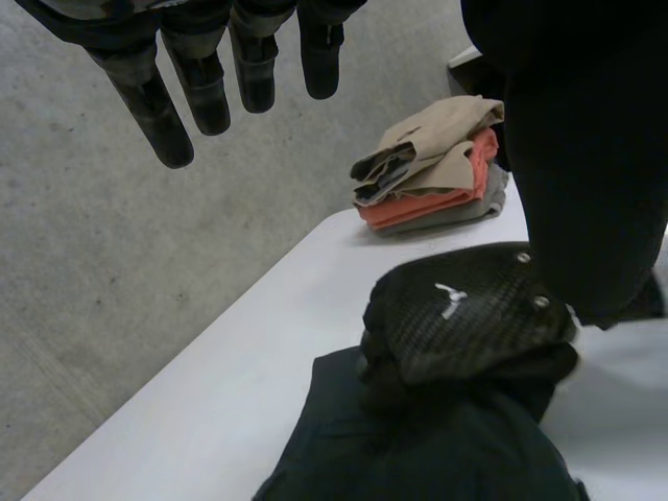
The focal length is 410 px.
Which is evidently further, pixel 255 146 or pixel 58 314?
pixel 255 146

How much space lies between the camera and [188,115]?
763mm

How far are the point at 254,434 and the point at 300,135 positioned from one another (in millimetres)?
732

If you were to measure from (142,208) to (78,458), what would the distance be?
1.257 ft

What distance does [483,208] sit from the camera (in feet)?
1.975

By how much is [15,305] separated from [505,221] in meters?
0.689

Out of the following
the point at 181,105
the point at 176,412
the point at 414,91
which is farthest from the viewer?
the point at 414,91

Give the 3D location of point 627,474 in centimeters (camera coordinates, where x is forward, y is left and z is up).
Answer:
(24.7, -17.8, -13.4)

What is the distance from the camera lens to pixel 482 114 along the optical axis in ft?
1.896

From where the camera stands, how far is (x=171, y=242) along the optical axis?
0.723 meters

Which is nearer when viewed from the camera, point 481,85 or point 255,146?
point 255,146

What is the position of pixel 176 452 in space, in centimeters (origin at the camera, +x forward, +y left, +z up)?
(46.1, 17.9, -22.5)

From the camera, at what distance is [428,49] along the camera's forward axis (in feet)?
5.002

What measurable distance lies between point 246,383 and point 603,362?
0.390 m

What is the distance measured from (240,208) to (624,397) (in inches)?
27.80

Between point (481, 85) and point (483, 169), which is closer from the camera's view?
point (483, 169)

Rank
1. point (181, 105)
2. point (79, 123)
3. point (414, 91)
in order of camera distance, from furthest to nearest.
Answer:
1. point (414, 91)
2. point (181, 105)
3. point (79, 123)

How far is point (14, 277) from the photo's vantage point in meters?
0.553

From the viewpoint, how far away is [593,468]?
10.12 inches

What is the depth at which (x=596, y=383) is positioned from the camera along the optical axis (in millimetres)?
308

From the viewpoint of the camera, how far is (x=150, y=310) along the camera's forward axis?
0.685 meters

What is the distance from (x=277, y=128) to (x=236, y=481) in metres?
0.742

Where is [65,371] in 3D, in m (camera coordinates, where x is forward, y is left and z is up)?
(0.587, 0.390, -0.169)
